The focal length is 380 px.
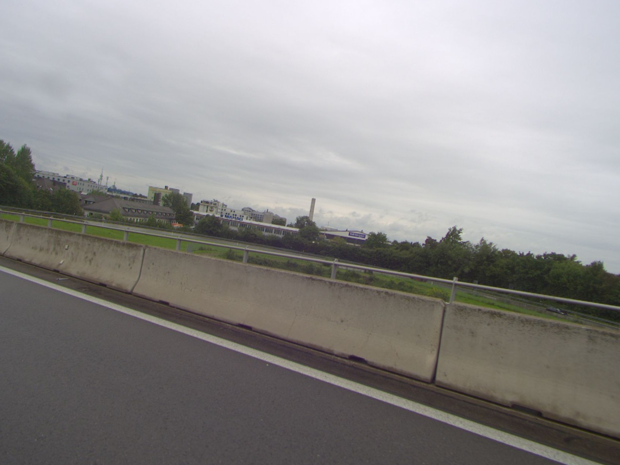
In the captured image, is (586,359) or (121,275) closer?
(586,359)

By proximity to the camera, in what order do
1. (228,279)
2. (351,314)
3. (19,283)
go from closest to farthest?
(351,314) → (228,279) → (19,283)

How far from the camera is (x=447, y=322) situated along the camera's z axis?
4949 millimetres

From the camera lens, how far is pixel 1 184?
74.5 metres

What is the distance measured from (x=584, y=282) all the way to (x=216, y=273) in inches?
3703

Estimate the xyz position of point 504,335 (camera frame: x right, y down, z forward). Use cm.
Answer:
(231, 118, 463)

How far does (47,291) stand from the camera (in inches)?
284

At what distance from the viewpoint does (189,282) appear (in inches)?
281

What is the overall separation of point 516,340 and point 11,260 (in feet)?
40.6

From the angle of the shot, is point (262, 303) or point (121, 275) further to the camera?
point (121, 275)

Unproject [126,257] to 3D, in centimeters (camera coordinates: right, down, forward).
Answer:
(-400, 53, 815)

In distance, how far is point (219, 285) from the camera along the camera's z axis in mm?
6792

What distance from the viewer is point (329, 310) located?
5737 millimetres

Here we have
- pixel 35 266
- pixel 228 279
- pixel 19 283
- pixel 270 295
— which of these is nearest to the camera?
pixel 270 295

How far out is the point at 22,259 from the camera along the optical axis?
10110mm

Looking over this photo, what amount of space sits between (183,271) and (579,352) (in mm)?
6210

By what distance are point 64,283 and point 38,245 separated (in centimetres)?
229

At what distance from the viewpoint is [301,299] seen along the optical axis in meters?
5.99

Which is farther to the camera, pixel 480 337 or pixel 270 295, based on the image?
pixel 270 295

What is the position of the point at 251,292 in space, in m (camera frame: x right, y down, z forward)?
(-1.00, 0.98, 6.44)

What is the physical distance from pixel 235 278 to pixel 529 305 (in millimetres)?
87335

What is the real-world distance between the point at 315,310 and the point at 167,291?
3.23 meters

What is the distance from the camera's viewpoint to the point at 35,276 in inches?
343
